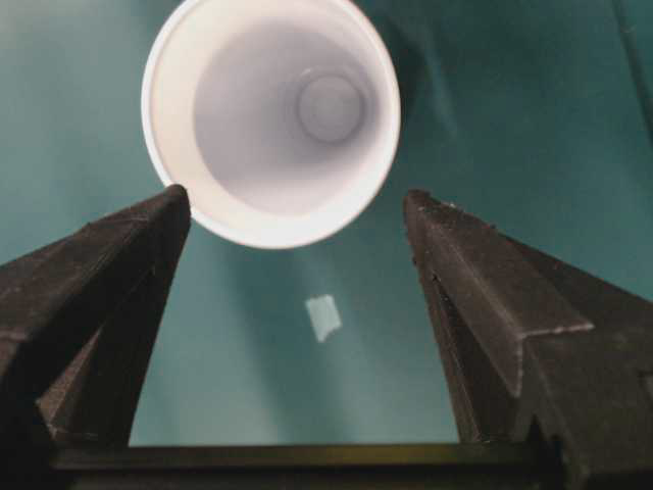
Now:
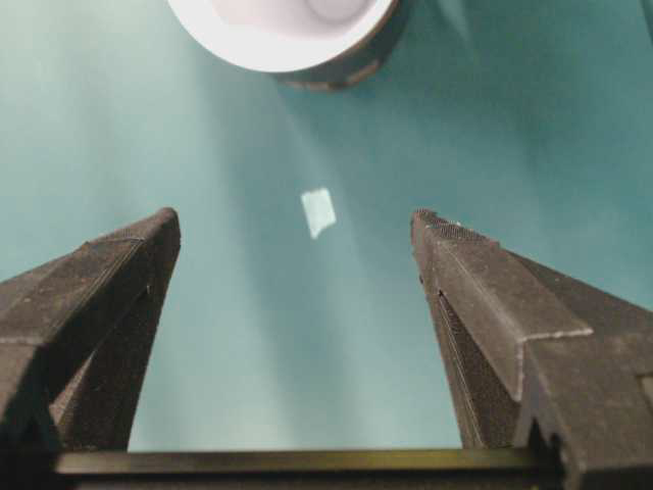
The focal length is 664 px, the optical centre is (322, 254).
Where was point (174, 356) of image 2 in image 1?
hidden
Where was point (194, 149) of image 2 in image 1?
[197, 260]
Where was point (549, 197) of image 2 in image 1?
hidden
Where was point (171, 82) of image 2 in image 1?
hidden
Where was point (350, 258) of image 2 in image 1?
[357, 361]
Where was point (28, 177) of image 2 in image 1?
hidden
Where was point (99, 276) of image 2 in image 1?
on the gripper
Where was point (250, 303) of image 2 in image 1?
[262, 406]
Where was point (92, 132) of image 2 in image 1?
hidden
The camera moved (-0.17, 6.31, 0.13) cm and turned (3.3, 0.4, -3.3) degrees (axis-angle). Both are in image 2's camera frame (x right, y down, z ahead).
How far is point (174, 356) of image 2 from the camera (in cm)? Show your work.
In image 1: hidden, so can't triangulate
Depth ≈ 30.4 cm
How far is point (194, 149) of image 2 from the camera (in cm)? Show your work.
In image 1: (197, 260)
Lens distortion: small
With the camera's turn undone = (197, 260) rotated by (-3.3, -0.4, 3.3) degrees = (191, 291)
Parallax in y = 291 - 149 = 142 px
Pixels from centre = 291 - 254 = 37 px
Depth = (focal length · move down - pixels from centre · move ahead) / parallax = (664 · 6.31 - 37 · 0.13) / 142 = (4189.84 - 4.81) / 142 = 4185.03 / 142 = 29.5 cm
